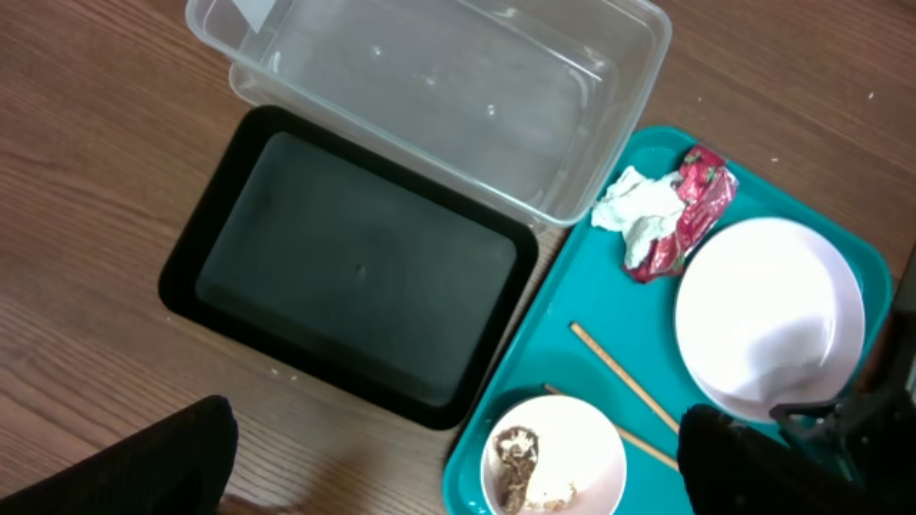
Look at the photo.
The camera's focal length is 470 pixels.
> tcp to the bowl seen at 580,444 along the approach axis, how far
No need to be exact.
218 millimeters.
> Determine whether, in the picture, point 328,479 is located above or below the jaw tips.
Below.
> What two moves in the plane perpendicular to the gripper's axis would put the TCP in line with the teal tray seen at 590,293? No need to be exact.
121 millimeters to the right, 147 millimeters down.
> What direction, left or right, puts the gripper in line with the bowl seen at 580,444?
Right.
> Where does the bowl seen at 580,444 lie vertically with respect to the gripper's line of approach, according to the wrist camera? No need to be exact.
247 millimeters down.
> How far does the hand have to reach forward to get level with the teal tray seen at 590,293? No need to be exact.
303 millimeters.
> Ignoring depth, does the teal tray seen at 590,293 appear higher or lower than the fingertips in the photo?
Higher.
